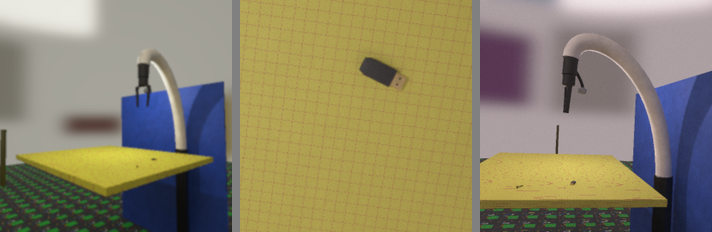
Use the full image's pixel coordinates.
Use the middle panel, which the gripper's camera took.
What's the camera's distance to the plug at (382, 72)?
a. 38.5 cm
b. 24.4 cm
a. 38.5 cm
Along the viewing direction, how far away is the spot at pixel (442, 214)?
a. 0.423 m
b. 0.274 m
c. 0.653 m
a. 0.423 m
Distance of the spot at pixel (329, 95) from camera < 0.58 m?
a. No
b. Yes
b. Yes
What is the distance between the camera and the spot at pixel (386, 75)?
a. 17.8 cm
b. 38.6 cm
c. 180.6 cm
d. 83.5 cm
b. 38.6 cm
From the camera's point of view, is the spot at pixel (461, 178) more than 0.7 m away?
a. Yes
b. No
b. No
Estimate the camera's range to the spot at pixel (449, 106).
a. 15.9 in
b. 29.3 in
a. 15.9 in
